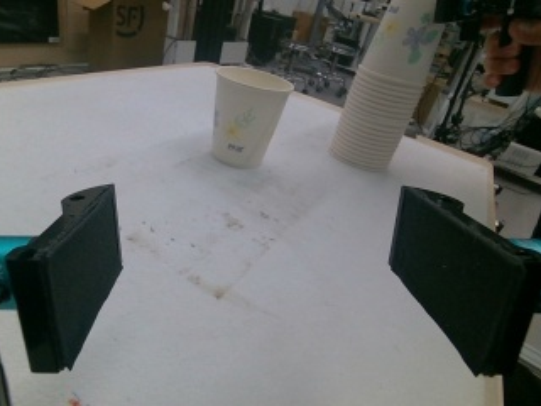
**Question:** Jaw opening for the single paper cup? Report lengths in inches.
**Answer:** Approximately 2.3in

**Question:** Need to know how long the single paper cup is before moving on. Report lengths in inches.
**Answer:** Approximately 4.0in

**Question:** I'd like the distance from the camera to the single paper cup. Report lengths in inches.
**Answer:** Approximately 12.8in

